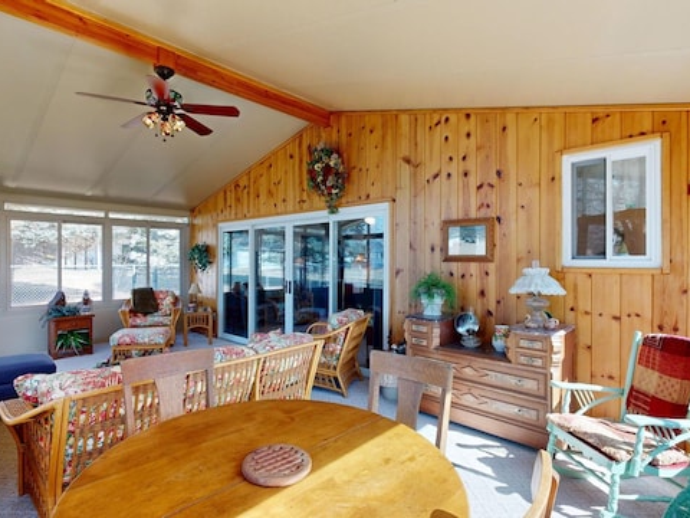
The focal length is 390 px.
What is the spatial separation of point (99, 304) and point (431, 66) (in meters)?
6.35

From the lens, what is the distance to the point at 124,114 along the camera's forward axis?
4.32 m

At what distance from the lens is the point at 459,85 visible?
340 cm

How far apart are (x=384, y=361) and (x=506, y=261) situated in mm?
2226

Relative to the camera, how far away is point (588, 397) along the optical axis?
321 cm

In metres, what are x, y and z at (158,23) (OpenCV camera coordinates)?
(-1.44, -1.81, 2.91)

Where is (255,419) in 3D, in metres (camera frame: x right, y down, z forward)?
(-0.38, 0.67, 1.63)

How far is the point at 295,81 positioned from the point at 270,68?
1.21 feet

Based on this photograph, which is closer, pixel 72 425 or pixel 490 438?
pixel 72 425

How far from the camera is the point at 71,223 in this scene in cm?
620

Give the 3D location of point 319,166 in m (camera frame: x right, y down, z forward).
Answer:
(-0.34, -1.18, 4.99)

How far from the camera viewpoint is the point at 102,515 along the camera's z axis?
0.96 meters

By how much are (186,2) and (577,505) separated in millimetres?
3987

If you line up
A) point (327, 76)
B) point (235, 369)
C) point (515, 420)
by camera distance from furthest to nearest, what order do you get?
point (327, 76) > point (515, 420) > point (235, 369)

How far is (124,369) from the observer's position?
5.64 ft

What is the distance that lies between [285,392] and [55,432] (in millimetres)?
1445

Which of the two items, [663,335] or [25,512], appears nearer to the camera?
[25,512]

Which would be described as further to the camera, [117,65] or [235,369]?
[117,65]

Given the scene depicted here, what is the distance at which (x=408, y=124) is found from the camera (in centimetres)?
443

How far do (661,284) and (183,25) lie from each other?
4.04m

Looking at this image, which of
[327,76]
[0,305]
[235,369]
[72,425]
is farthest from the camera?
[0,305]

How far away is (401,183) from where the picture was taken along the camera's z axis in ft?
14.7

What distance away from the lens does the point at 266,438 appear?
1455 mm
